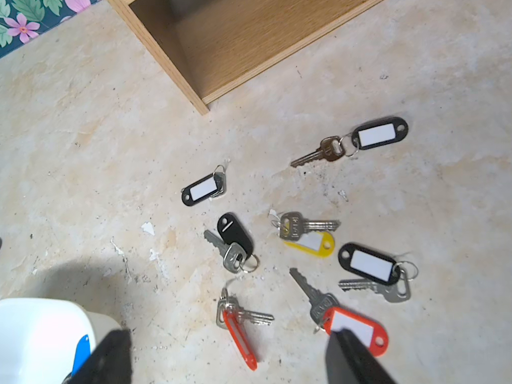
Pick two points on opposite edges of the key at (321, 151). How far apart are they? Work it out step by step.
Real size ≈ 5.0 cm
Opposite edges: (291, 162), (341, 145)
Size in the image = √((341 − 291)² + (162 − 145)²) = 53 px
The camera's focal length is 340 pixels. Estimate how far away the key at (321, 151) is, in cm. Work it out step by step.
Distance = focal length × real size ÷ size in the image = 340 × 5.0 ÷ 53 = 32.1 cm
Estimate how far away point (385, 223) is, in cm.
28.8
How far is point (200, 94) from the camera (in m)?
0.398
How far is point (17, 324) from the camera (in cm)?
34.0
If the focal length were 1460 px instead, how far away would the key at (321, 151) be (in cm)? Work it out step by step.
Distance = focal length × real size ÷ size in the image = 1460 × 5.0 ÷ 53 = 137.7 cm
